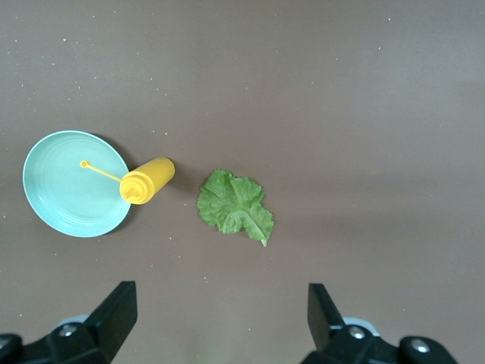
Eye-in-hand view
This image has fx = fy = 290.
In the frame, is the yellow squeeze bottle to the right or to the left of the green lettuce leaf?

left

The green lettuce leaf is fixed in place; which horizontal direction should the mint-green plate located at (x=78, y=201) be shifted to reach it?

right

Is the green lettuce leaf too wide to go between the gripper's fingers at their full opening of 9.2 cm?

Yes.

